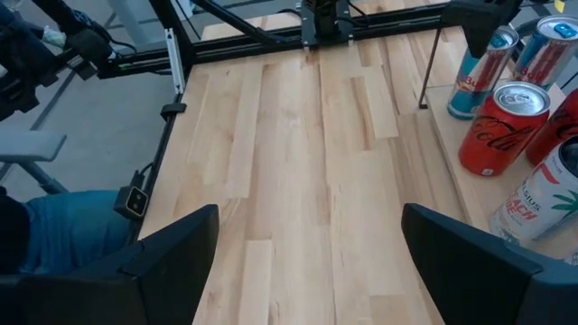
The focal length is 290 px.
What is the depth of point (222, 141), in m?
0.604
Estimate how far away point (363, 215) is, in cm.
45.7
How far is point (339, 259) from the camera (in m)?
0.426
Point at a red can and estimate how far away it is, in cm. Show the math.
Location: (510, 118)
Endpoints: (480, 109), (525, 145)
Span in pixels = √((525 - 480)² + (145 - 109)²) = 58 px
Real span ≈ 6.6 cm
Depth = focal length · real span / span in pixels = 290 · 6.6 / 58 = 33.0 cm
